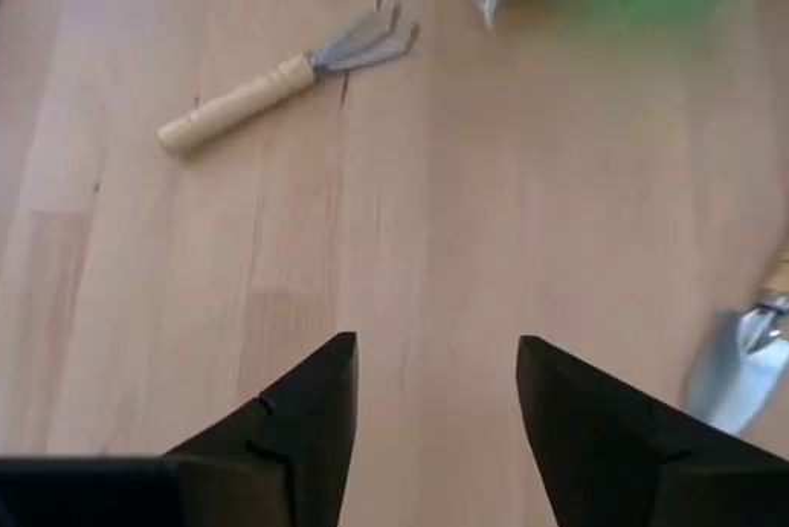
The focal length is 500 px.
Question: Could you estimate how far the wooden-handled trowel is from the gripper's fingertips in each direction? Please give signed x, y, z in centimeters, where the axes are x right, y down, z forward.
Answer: [15.9, 2.4, 13.0]

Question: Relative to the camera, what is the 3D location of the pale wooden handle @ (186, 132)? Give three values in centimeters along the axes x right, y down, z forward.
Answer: [-11.4, -7.7, 27.0]

